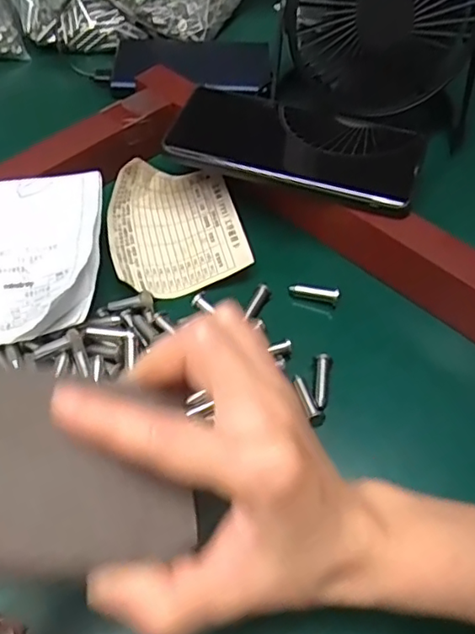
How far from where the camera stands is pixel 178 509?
20.2 centimetres

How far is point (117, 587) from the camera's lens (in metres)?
0.18

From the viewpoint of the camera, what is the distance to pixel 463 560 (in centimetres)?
22.3

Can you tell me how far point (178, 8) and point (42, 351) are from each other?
349 millimetres

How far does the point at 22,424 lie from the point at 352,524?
0.408 ft

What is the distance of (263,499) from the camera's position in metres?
0.19

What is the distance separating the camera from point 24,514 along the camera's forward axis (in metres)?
0.18

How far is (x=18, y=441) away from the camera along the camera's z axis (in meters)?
0.19

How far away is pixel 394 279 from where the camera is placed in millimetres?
377

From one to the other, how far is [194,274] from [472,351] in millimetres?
173

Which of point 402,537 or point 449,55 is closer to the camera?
point 402,537

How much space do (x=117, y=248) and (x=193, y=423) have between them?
0.704 ft

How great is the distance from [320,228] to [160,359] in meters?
0.21

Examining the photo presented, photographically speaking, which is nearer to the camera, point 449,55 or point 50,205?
point 50,205

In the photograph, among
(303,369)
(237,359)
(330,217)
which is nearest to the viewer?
(237,359)

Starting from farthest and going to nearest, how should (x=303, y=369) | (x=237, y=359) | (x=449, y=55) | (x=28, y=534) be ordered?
(x=449, y=55) > (x=303, y=369) > (x=237, y=359) > (x=28, y=534)

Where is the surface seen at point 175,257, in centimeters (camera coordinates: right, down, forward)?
(-4.1, -3.9, 38.9)

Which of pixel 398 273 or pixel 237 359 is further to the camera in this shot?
pixel 398 273

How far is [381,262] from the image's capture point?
37.8cm

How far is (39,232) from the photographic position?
35.2 centimetres

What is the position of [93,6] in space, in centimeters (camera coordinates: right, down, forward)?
(-12.3, -26.2, 50.8)

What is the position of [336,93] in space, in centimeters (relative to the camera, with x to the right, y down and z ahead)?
(7.3, -16.5, 45.4)

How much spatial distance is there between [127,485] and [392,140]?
15.42 inches
